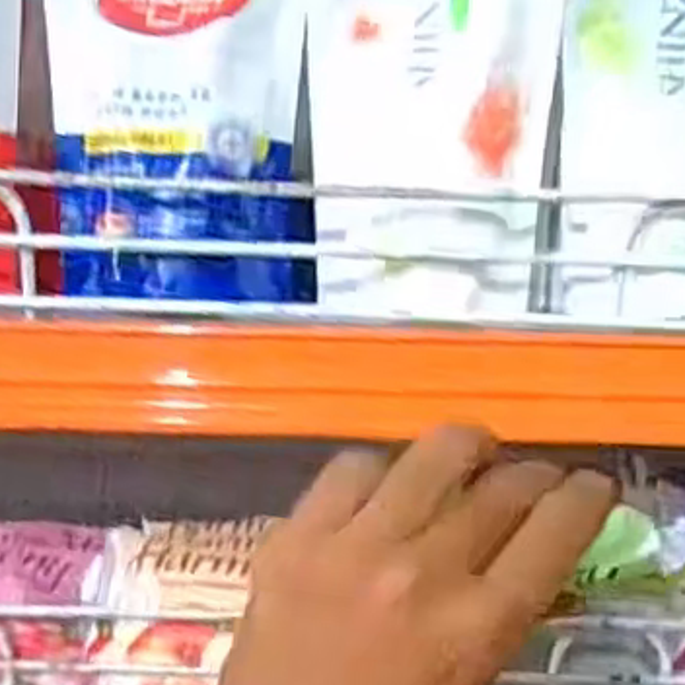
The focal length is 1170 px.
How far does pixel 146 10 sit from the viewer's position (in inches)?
15.85

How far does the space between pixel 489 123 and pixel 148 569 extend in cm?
20.0

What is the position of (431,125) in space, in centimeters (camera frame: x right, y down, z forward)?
(2.9, -6.9, 39.1)

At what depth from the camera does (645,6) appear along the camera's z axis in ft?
1.311

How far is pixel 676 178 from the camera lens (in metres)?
0.405

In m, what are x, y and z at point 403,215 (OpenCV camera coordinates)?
(0.021, -0.042, 0.404)

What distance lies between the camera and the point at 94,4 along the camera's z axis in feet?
1.315

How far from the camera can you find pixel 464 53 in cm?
39.1

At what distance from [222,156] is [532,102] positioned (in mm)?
103

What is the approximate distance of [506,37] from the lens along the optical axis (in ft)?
1.283

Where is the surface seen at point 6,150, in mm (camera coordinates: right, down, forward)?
(-112, -63, 405)

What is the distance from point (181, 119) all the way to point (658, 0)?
16.1 centimetres

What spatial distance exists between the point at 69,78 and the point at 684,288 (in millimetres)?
215

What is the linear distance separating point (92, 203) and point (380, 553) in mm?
176

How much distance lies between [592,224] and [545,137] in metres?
0.033

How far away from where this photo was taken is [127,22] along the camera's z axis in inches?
15.81

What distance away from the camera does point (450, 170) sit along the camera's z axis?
1.286ft

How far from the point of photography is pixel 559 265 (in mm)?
402
